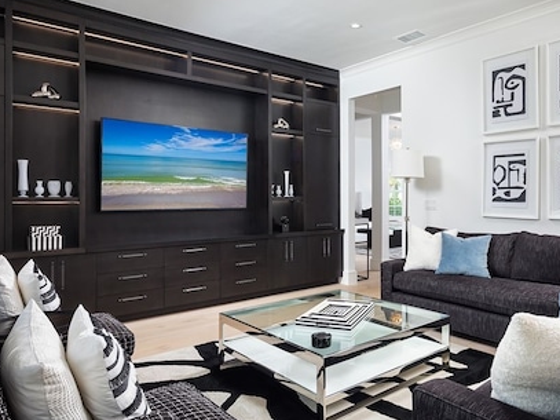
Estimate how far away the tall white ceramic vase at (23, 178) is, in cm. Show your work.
Endpoints: (23, 158), (22, 197)
Physical size ≈ 32.6 cm
Apparent size = √((23 - 22)² + (197 - 158)²) = 39 px
Focal length ≈ 460 px
Depth = focal length · physical size / apparent size = 460 · 32.6 / 39 = 384.5 cm
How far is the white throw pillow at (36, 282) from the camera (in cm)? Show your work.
Endpoints: (22, 267), (58, 310)
Physical size ≈ 30.3 cm
Apparent size = √((58 - 22)² + (310 - 267)²) = 56 px
Depth = focal length · physical size / apparent size = 460 · 30.3 / 56 = 248.9 cm
